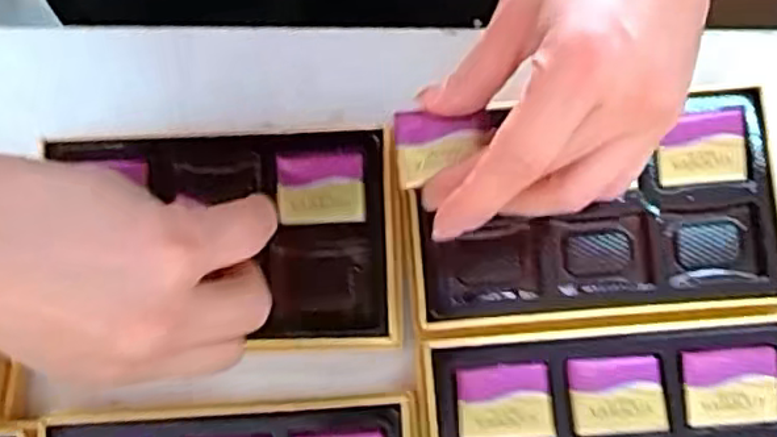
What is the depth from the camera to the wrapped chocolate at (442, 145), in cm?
30.5
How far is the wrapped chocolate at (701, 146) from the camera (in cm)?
33.5
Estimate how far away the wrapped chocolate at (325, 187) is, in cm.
34.0
